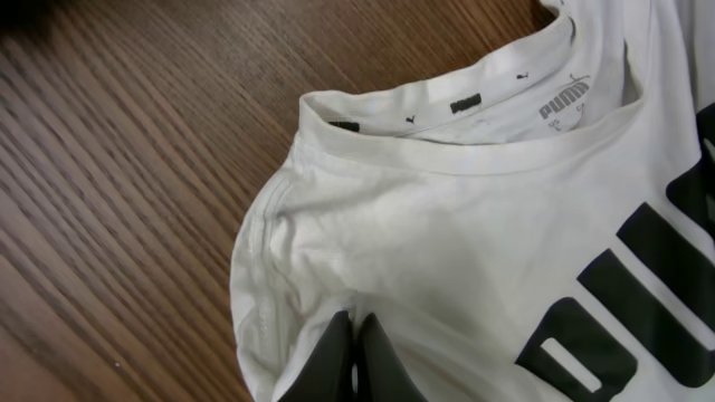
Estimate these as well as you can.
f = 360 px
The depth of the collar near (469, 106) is 15.9 cm.
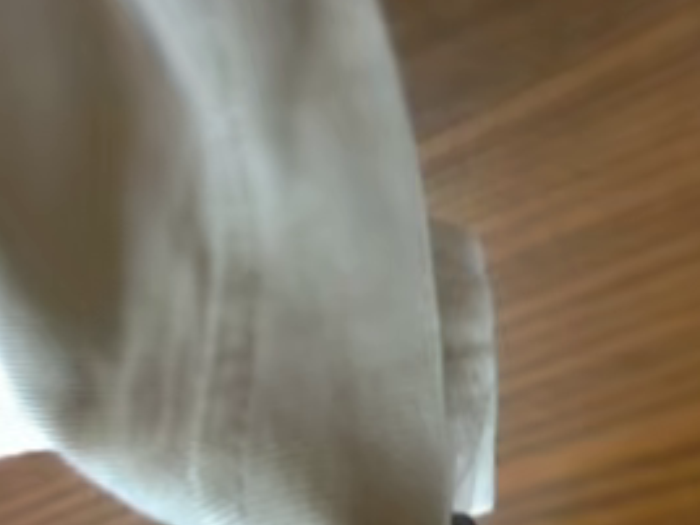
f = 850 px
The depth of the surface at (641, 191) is 18.9 cm.
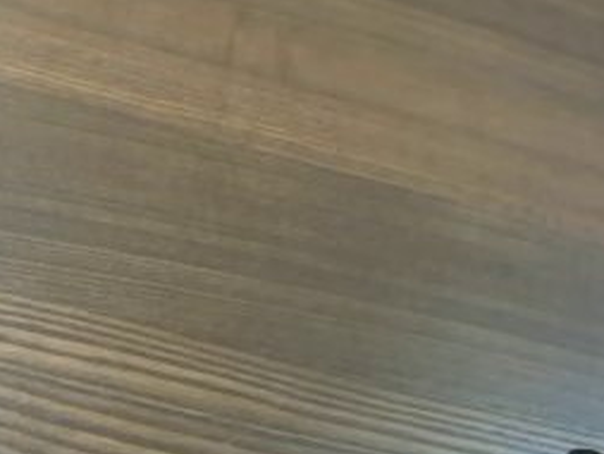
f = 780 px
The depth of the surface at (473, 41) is 54.7 cm.
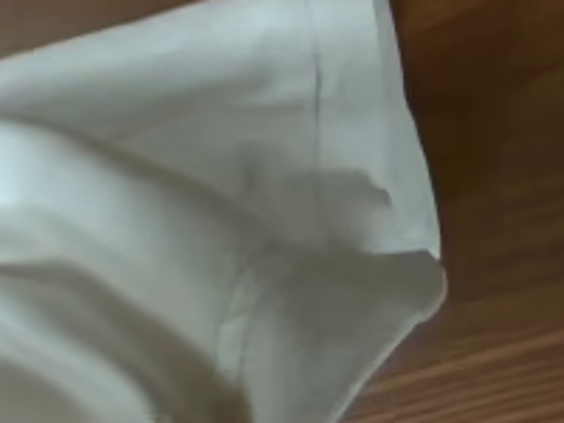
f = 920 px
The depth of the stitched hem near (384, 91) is 34.4 cm.
